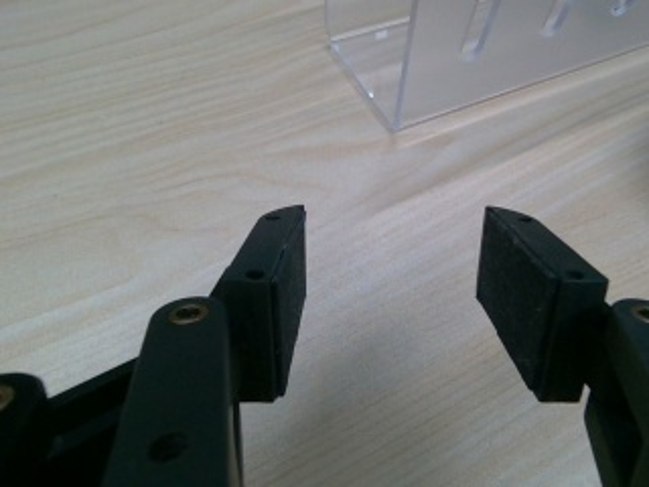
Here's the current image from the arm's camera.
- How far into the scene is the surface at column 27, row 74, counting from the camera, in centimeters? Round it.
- About 21 cm.
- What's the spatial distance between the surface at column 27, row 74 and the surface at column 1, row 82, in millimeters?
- Approximately 11 mm.
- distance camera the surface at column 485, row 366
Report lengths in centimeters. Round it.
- Approximately 13 cm.
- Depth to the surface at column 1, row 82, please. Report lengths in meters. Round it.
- The surface at column 1, row 82 sits about 0.20 m away.
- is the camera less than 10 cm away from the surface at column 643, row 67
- No
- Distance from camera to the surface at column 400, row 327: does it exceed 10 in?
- No
